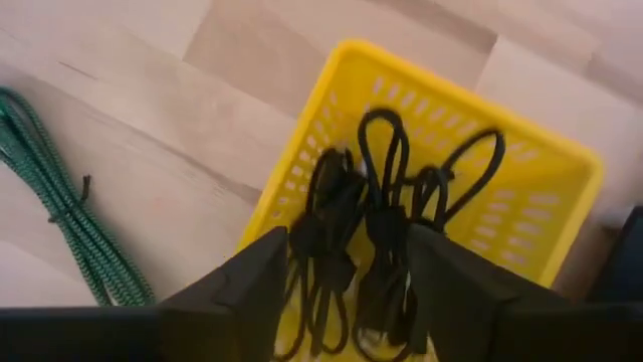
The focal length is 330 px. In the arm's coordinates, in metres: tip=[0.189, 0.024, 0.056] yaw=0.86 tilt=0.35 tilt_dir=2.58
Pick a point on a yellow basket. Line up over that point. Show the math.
Yellow basket: pixel (516, 224)
Where the gripper would land: (346, 220)
Offset right in the picture ≈ 0.079 m
Offset up in the picture ≈ -0.002 m
Picture right, in the arm's axes = (cos(yaw), sin(yaw)) = (cos(0.86), sin(0.86)) = (0.652, 0.758)
Picture up, in the arm's axes = (-sin(yaw), cos(yaw)) = (-0.758, 0.652)
Move = offset right * picture right + offset up * picture up = 0.079 * (0.652, 0.758) + (-0.002) * (-0.758, 0.652) = (0.053, 0.059) m
Target = tip + move = (0.189, 0.024) + (0.053, 0.059) = (0.242, 0.083) m
Distance to move = sqrt(0.053^2 + 0.059^2) = 0.079 m
Lined up before the move (within 0.02 m)? 0.079 >= 0.02, so no
